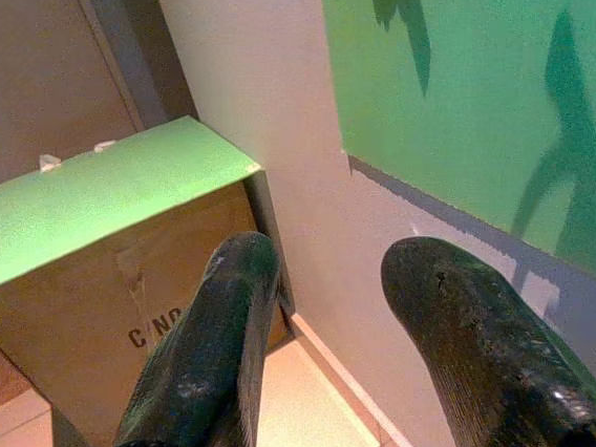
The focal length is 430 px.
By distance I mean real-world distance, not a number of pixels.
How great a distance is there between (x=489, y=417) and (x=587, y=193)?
20.8 centimetres

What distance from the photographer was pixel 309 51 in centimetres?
44.7

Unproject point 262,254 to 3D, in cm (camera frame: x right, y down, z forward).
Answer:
(-0.8, 0.7, 9.4)

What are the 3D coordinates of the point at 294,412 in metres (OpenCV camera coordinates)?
(-0.008, 0.400, 0.890)

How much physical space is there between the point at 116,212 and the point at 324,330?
44.7 centimetres

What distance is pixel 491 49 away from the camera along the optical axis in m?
0.24

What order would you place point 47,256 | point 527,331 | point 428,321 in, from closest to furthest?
1. point 527,331
2. point 428,321
3. point 47,256

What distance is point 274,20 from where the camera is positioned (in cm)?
49.0

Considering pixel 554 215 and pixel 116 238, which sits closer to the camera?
pixel 554 215

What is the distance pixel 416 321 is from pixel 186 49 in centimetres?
94.0

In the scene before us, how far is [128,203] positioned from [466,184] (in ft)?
2.05

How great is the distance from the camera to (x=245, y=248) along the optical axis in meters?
0.09

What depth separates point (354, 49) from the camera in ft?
1.18

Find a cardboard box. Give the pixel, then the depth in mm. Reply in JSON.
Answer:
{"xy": [105, 262], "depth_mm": 738}

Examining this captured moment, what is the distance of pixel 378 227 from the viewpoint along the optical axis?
466 mm

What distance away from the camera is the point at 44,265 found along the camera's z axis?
27.14 inches

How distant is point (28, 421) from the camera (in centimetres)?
101.9

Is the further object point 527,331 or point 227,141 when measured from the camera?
point 227,141
